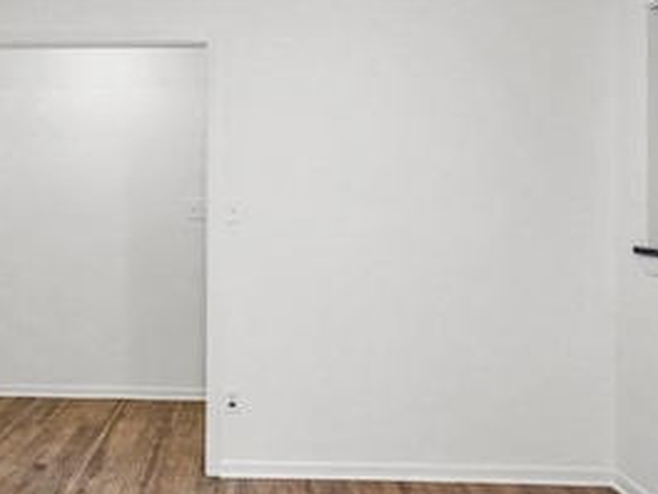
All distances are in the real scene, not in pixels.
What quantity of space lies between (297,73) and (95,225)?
6.74 feet

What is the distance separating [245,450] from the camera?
377cm

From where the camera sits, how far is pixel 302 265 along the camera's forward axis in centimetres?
376

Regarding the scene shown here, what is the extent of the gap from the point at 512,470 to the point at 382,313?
968 millimetres

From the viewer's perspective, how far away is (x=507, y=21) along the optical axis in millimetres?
3791

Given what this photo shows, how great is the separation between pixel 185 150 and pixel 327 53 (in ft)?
5.47

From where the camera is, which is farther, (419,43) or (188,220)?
(188,220)

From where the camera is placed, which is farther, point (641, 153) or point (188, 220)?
point (188, 220)

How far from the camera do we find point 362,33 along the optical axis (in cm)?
373

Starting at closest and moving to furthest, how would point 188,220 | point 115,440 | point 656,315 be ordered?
point 656,315
point 115,440
point 188,220

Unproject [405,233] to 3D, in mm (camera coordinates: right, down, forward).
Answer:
(343, -72, 3800)

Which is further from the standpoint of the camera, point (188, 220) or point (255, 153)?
point (188, 220)

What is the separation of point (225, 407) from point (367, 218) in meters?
1.16

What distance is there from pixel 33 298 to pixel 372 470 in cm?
261

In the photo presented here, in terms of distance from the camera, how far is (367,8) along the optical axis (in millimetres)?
3719

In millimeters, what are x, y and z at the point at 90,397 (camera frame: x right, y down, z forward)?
(-1640, 1029, 5069)

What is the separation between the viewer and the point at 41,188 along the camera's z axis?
16.3ft

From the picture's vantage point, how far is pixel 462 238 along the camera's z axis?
151 inches

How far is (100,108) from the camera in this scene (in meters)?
4.96

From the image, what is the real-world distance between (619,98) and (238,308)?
81.1 inches

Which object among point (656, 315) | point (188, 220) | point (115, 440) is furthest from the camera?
point (188, 220)

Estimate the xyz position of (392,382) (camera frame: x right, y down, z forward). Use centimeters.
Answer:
(28, 65, 383)

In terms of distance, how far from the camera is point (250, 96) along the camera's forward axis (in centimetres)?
369
